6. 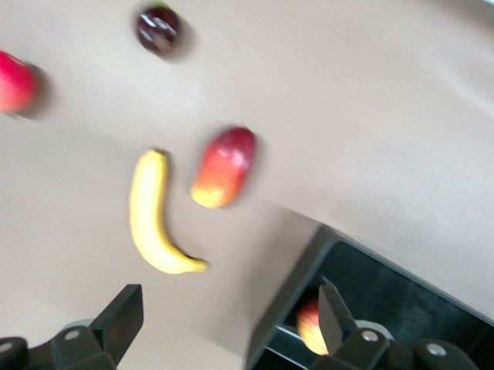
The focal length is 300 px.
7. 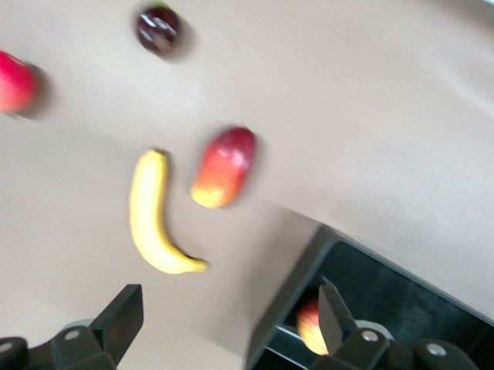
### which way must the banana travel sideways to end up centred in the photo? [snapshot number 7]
right

